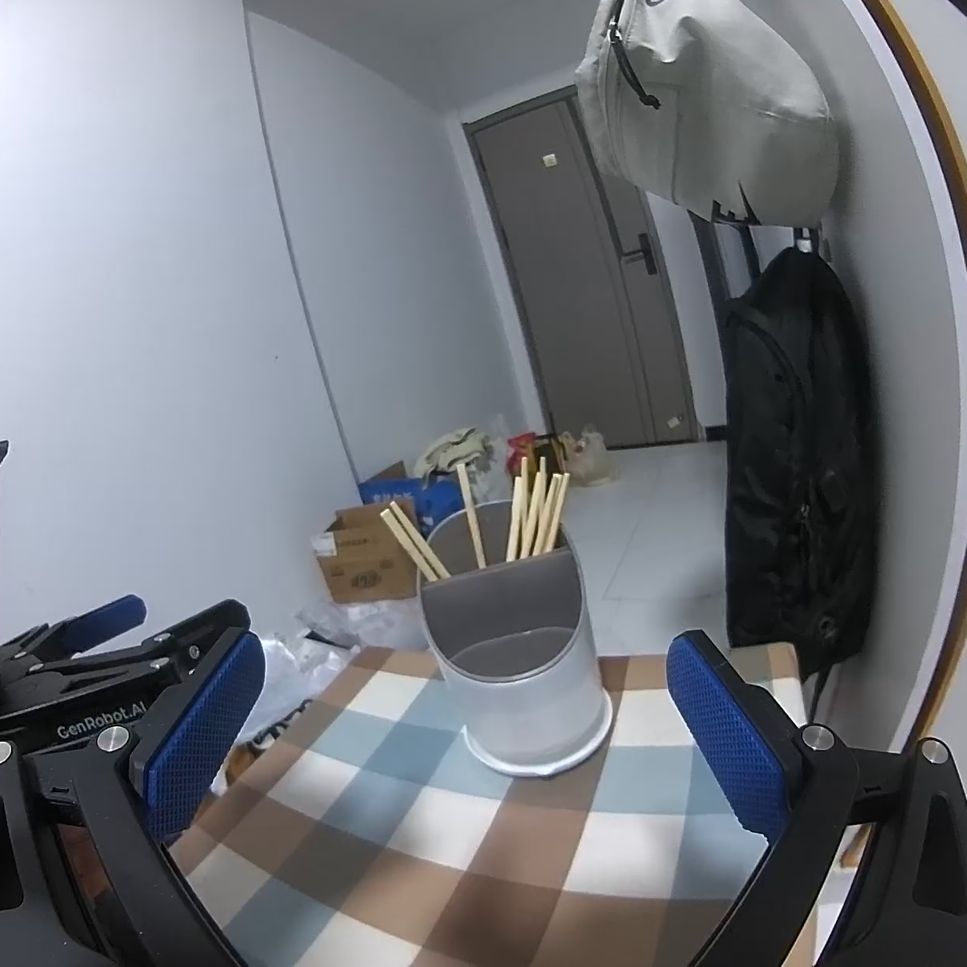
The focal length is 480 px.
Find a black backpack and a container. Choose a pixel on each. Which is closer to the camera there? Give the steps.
Black backpack: pixel (801, 501), depth ≈ 34.7 cm
Container: pixel (543, 642), depth ≈ 29.5 cm
Depths: 29.5 < 34.7
Closer to the camera: container
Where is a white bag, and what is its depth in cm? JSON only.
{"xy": [739, 136], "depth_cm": 24.9}
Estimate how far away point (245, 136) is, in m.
1.121
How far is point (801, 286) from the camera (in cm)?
33.3
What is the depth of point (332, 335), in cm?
148.6
